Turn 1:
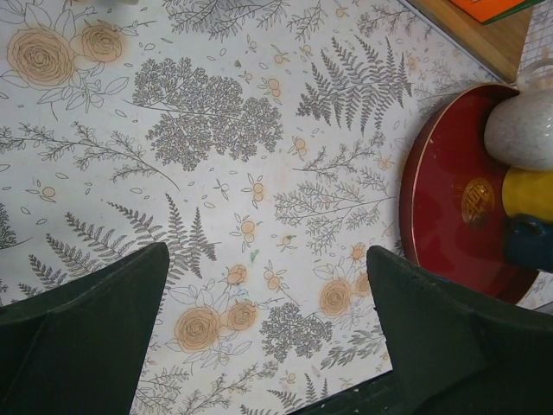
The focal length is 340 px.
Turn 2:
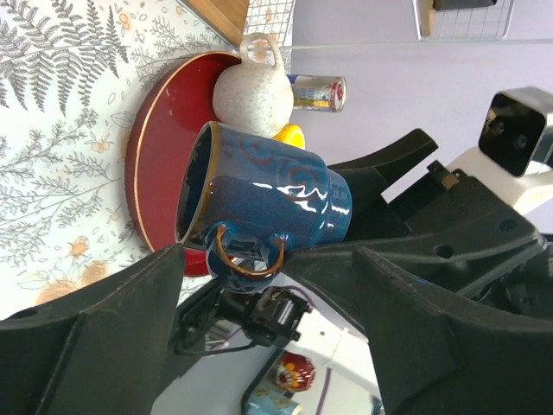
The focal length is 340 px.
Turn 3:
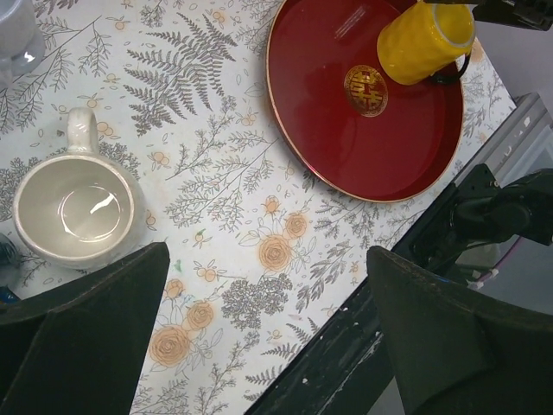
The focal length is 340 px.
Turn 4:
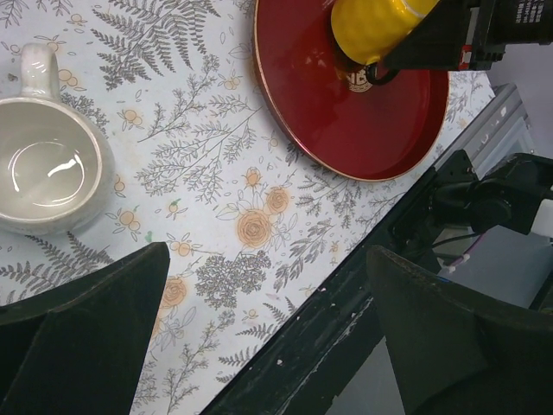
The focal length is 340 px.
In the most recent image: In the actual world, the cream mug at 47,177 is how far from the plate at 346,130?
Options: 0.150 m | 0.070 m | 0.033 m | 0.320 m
0.320 m

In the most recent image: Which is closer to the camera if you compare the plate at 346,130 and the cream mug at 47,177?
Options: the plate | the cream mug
the cream mug

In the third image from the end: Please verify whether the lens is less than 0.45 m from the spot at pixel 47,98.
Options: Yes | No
Yes

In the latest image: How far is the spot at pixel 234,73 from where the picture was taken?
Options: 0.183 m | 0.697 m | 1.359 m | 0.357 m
0.357 m

